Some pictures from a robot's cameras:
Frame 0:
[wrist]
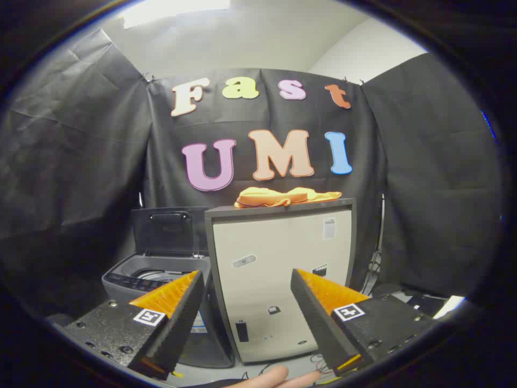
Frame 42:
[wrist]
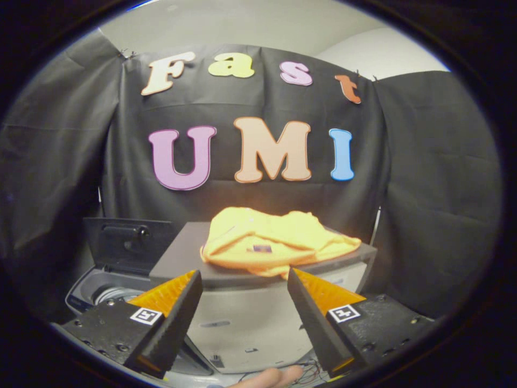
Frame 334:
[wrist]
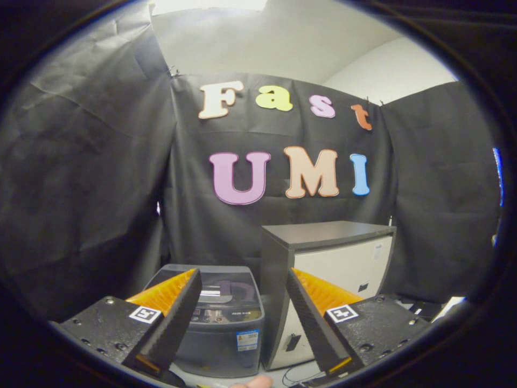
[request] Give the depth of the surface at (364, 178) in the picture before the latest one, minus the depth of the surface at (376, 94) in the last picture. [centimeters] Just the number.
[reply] -30.6
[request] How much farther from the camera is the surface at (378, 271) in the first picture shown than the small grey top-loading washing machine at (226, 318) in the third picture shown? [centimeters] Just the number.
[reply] 77.7
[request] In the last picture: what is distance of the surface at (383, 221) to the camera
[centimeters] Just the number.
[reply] 100.5
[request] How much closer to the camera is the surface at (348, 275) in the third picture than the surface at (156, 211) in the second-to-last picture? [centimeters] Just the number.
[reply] 26.9
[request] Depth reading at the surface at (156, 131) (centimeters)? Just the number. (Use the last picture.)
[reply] 66.2
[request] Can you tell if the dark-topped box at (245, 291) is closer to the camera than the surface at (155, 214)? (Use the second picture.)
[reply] yes
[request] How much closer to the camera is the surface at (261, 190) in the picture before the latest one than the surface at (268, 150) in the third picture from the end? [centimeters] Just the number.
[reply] 17.9
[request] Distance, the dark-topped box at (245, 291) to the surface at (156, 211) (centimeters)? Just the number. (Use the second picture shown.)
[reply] 63.5
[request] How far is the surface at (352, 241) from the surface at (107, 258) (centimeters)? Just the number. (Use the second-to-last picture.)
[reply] 74.0
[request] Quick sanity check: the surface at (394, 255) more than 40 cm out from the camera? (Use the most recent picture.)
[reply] yes
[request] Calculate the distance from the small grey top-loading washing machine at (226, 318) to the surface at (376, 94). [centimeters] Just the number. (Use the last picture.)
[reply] 212.6
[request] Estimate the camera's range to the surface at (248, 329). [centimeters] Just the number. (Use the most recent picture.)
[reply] 32.7
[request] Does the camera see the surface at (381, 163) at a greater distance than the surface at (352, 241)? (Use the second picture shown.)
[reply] yes
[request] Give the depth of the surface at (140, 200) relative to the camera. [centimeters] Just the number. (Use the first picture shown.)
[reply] 80.1
